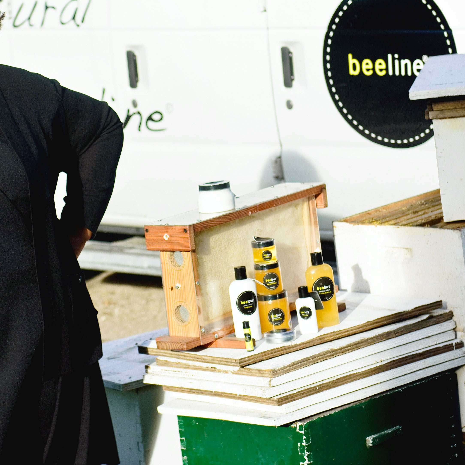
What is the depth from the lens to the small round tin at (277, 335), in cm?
525.7
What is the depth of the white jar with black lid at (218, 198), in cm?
545.2
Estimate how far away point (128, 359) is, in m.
6.242
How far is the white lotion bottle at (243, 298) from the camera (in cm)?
530.3
